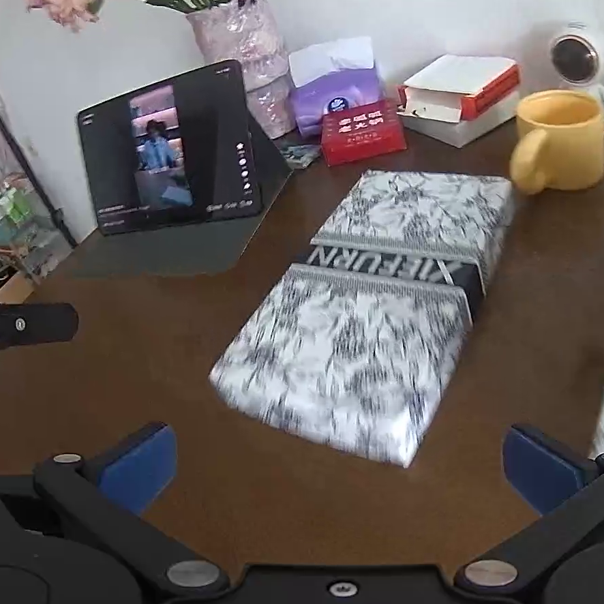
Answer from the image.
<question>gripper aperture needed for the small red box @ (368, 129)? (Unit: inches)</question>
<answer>4.0 in</answer>
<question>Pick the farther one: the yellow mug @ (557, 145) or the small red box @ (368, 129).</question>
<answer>The small red box</answer>
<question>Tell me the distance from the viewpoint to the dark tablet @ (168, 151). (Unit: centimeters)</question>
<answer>58.0 cm</answer>
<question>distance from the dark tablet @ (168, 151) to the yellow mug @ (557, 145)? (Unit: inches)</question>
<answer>17.8 in</answer>
